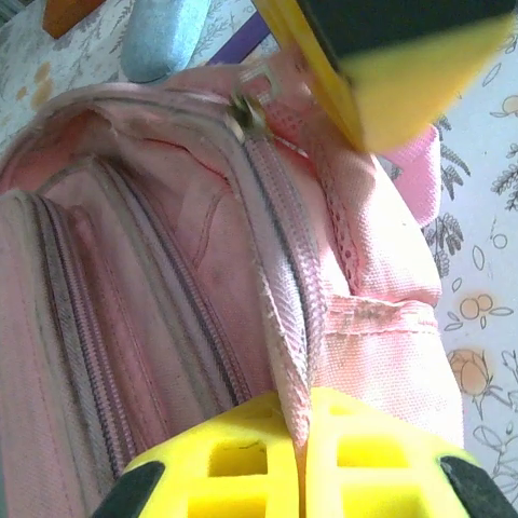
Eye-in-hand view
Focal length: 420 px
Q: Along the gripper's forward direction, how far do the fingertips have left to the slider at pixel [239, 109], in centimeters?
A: 3.4 cm
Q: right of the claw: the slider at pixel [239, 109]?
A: No
